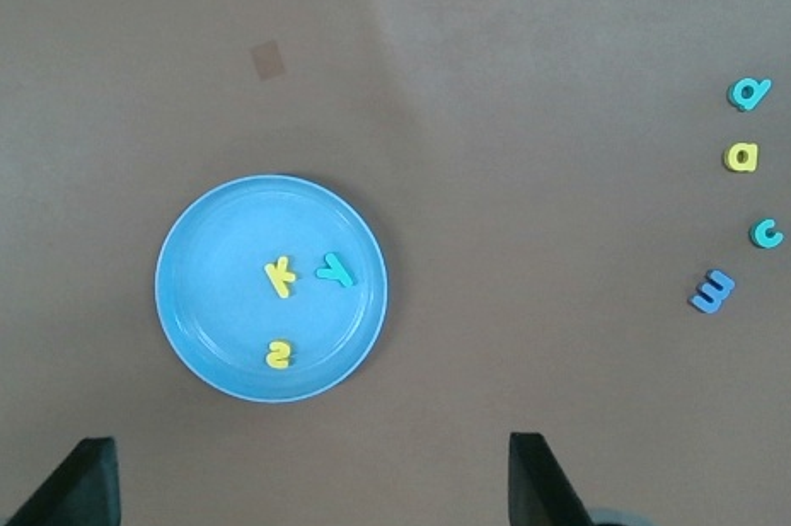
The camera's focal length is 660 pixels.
### From where this photo was taken, how far away is the blue plate located at (222, 308)?
(A) 58 centimetres
(B) 97 centimetres
(C) 162 centimetres
(D) 35 centimetres
A

### I'm wondering whether the blue plate located at (222, 308) is less wide than 10 centimetres.
(A) Yes
(B) No
B

